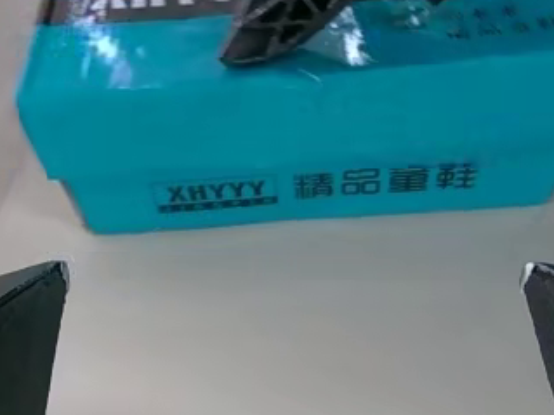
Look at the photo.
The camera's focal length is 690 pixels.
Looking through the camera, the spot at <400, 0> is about 239 mm away.
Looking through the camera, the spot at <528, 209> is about 272 mm away.
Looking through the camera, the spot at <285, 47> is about 221 mm away.
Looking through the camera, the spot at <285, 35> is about 219 mm away.
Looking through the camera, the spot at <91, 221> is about 272 mm away.
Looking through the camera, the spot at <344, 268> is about 262 mm away.
